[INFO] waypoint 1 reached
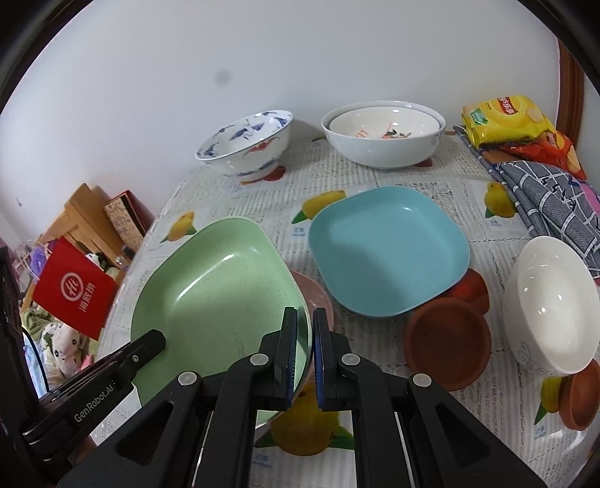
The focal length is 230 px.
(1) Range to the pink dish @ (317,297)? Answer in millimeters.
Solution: 185 millimeters
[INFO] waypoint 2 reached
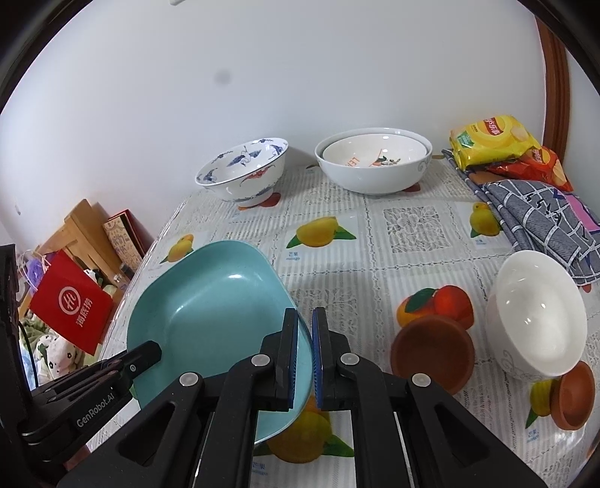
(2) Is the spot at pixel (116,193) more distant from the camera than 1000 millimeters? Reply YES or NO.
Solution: NO
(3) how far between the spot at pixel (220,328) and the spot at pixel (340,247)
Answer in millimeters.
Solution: 177 millimeters
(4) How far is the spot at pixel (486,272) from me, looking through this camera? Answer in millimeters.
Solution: 203 millimeters
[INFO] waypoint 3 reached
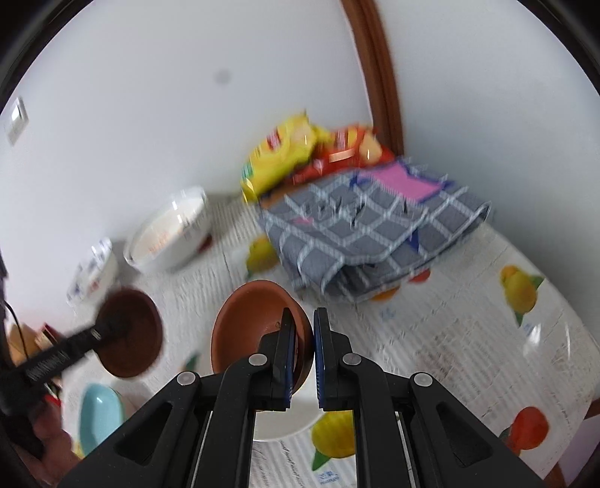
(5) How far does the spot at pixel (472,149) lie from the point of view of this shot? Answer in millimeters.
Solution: 316 millimeters
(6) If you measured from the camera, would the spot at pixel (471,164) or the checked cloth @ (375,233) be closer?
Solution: The checked cloth @ (375,233)
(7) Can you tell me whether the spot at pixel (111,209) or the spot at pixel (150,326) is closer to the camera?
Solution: The spot at pixel (150,326)
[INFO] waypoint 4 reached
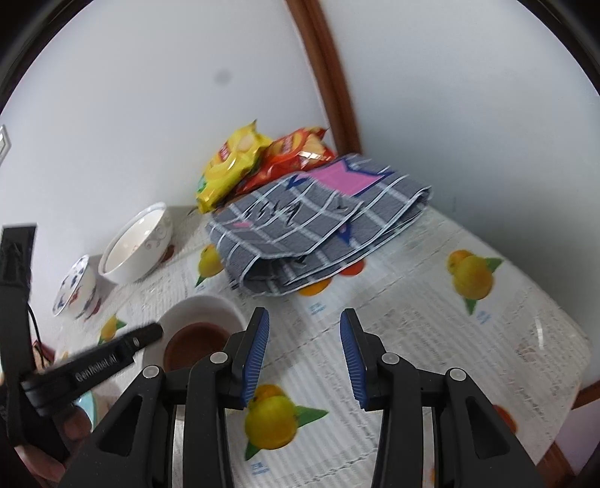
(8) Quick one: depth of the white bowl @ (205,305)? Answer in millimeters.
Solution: 204 millimeters
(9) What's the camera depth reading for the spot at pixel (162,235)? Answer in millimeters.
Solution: 345 millimeters
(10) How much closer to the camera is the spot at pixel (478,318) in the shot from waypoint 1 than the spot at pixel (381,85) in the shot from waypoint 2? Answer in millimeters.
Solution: 204 millimeters
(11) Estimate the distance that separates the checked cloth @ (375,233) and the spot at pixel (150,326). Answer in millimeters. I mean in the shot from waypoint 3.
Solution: 242 millimeters
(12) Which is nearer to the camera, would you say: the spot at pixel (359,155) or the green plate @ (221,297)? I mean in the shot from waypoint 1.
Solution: The green plate @ (221,297)
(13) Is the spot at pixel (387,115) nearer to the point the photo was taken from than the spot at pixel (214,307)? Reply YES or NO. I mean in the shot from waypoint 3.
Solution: NO
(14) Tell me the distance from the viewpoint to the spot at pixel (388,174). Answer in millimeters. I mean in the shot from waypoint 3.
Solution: 303 millimeters
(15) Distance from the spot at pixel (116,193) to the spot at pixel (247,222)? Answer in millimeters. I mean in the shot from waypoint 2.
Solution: 566 millimeters
